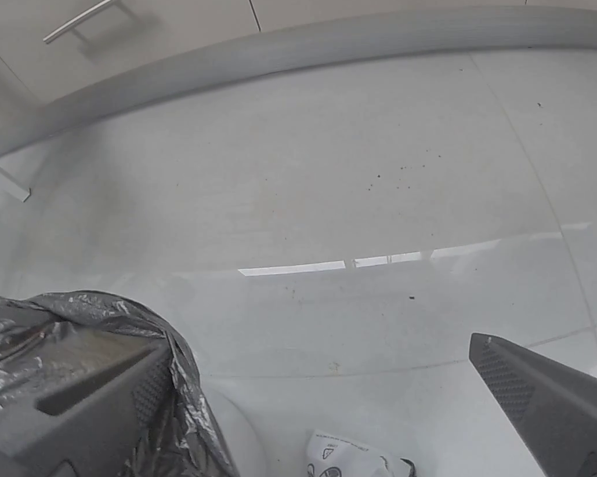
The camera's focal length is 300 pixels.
The spot at pixel (x=452, y=112) or the spot at pixel (x=433, y=278), which one's closer?
Answer:
The spot at pixel (x=433, y=278) sits closer.
How far from the camera would you say the spot at pixel (x=335, y=247) is?
Answer:
Looks like 32.3 centimetres.
Estimate the camera's range to the spot at pixel (x=452, y=143).
Answer:
Depth: 33.7 centimetres.
depth of the spot at pixel (x=127, y=240)
Answer:
About 39.6 centimetres from the camera.
Distance from the spot at pixel (x=452, y=143) to the spot at pixel (x=127, y=240)?
Answer:
Around 45.5 centimetres.
Relative to the camera, is the spot at pixel (x=175, y=173) nearer than the spot at pixel (x=524, y=204)?
Answer:
no
Straight-line distance, the spot at pixel (x=524, y=204) to the spot at pixel (x=433, y=278)?
Answer:
roughly 14.2 centimetres
